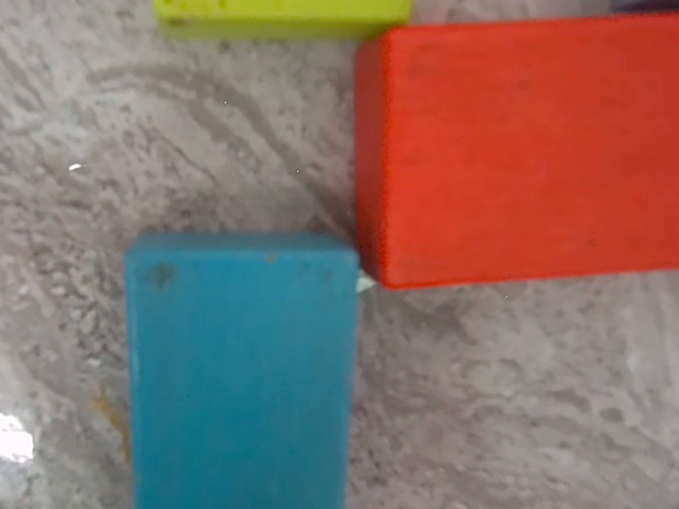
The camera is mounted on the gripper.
Depth of the spot at (x=579, y=448) from the viewer, in mm?
Answer: 108 millimeters
The spot at (x=610, y=229) closer than 46 millimeters to the lens? Answer yes or no.
Answer: No
How far does the camera sit from the spot at (x=583, y=287), in mm?
Answer: 103 millimeters
Say the depth of the spot at (x=52, y=86). Report lengths in mm.
Answer: 78 millimeters
Is the spot at (x=465, y=1) more distant from the camera than 200 millimeters? Answer yes or no.
Answer: No
Please compute the straight-line distance between the spot at (x=465, y=1) and the spot at (x=335, y=198). Report lengths in mm.
Answer: 30 millimeters
Can you tell how far the spot at (x=652, y=302) is from the camera, in mm?
Answer: 106 millimeters
